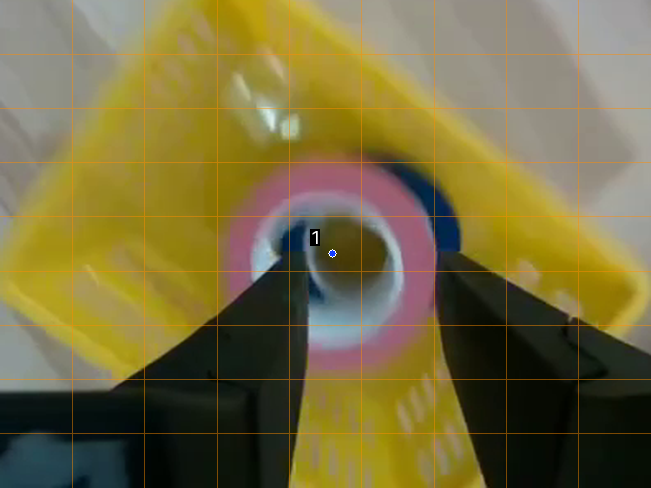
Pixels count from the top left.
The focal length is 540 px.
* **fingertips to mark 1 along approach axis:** 0.083 meters
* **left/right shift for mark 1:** 0.011 meters to the left
